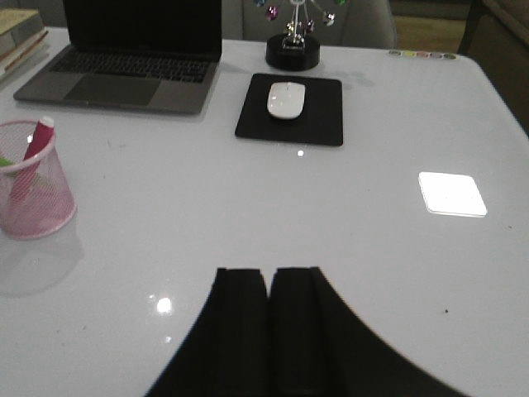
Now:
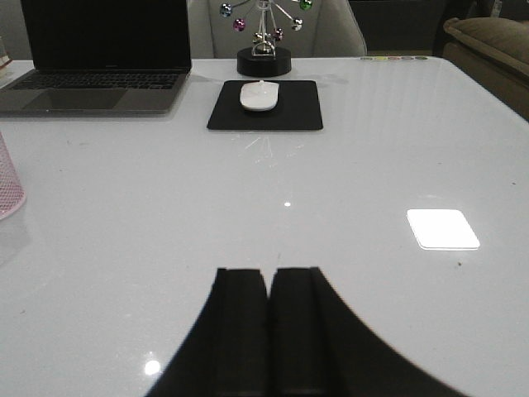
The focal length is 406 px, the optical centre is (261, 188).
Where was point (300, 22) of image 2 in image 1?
[333, 17]
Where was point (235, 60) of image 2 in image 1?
[264, 46]
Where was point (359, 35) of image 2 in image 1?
[391, 24]
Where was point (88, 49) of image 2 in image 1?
[122, 29]
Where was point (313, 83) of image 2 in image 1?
[339, 83]
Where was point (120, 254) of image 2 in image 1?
[159, 273]
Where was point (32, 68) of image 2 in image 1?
[68, 42]
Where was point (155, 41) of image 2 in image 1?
[188, 27]
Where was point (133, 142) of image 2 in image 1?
[167, 147]
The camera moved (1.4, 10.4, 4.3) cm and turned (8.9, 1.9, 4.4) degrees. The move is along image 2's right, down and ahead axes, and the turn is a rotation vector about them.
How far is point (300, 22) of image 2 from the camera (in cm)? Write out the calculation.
Match in image 1: (333, 17)
Lens distortion: small
Corrected for the turn = (333, 17) rotated by (-8.9, -1.9, -4.4) degrees = (306, 84)
Parallax in y = 84 - 22 = 62 px
Pixels from centre = 84 - 188 = -104 px
Depth = (focal length × move down - pixels from centre × move ahead) / parallax = (406 × 10.4 - (-104) × 4.3) / 62 = (4222.4 - (-447.2)) / 62 = 4669.6 / 62 = 75.3 cm
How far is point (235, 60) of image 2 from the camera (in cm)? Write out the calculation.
Match in image 1: (264, 46)
Lens distortion: small
Corrected for the turn = (264, 46) rotated by (-8.9, -1.9, -4.4) degrees = (243, 114)
Parallax in y = 114 - 60 = 54 px
Pixels from centre = 114 - 188 = -74 px
Depth = (focal length × move down - pixels from centre × move ahead) / parallax = (406 × 10.4 - (-74) × 4.3) / 54 = (4222.4 - (-318.2)) / 54 = 4540.6 / 54 = 84.1 cm
